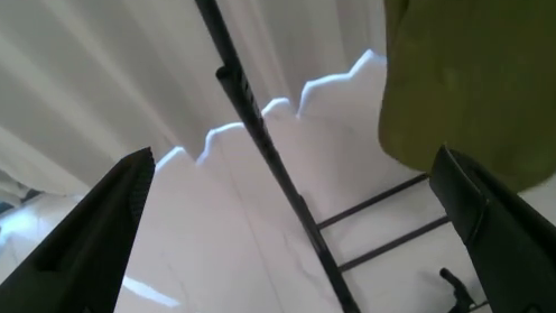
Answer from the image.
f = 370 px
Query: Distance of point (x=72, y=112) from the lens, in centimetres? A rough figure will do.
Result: 110
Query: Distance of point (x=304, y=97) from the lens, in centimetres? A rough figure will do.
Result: 137
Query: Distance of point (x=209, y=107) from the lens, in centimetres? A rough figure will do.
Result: 129
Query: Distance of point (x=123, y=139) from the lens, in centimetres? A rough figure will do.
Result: 123
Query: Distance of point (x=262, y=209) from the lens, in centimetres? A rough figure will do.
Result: 118
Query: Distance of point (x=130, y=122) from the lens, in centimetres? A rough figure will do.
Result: 119
